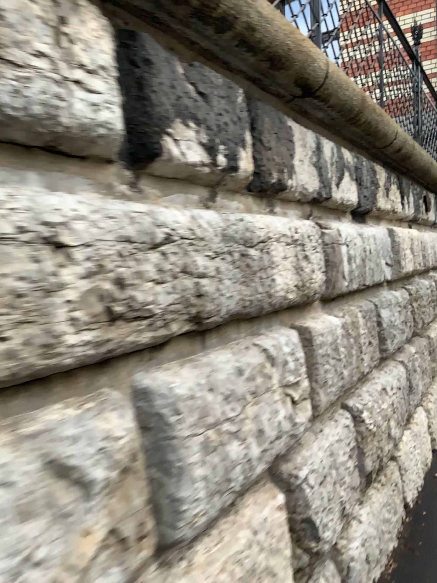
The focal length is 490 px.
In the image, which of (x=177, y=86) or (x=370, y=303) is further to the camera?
(x=370, y=303)

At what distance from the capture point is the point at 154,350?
1.24 m

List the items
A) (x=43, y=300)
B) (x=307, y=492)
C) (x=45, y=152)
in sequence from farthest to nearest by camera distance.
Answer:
(x=307, y=492)
(x=45, y=152)
(x=43, y=300)

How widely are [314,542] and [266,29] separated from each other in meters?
1.73

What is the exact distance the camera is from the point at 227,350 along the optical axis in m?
1.42

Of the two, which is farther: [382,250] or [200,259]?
[382,250]

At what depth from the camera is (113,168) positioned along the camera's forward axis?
1.14 meters

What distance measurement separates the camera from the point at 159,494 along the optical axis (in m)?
1.09

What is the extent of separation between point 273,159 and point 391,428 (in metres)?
1.77

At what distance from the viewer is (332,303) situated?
7.71 ft

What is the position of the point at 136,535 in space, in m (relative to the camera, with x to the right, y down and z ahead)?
(-0.16, 0.49, 0.95)

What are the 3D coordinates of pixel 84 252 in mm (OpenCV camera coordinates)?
(-257, -62, 936)

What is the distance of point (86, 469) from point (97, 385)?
0.62 ft

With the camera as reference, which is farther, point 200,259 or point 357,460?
point 357,460

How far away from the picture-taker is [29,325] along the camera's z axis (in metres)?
0.81

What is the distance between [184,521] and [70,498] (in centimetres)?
39

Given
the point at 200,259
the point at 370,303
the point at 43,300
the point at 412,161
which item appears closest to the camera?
the point at 43,300

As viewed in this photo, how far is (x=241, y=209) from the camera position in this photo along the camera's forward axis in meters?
1.65

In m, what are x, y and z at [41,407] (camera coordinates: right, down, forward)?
(-0.33, 0.23, 0.90)

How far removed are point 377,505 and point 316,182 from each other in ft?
5.25

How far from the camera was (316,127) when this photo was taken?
7.51 feet

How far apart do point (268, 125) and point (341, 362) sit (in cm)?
109

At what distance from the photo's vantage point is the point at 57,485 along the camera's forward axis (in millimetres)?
811
